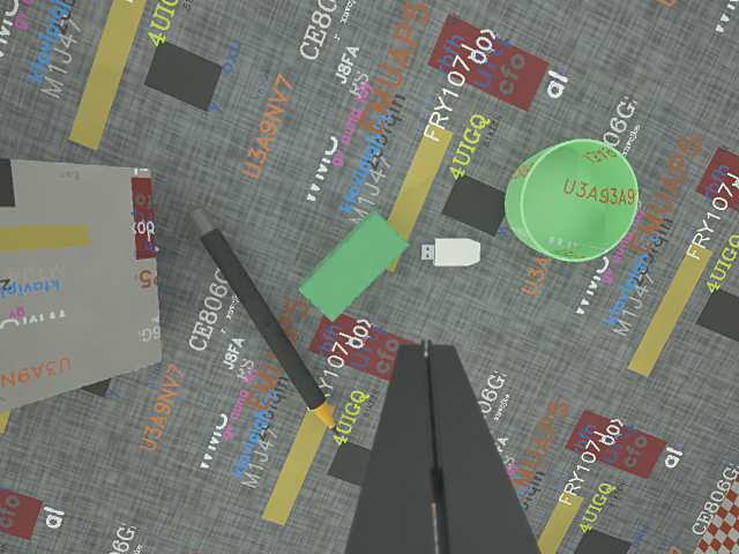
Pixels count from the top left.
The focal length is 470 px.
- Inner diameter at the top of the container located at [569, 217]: 5.4 cm
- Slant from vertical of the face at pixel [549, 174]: 90°
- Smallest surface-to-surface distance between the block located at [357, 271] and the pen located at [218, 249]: 2.2 cm
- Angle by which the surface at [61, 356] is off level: 55°
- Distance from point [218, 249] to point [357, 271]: 7.0 cm
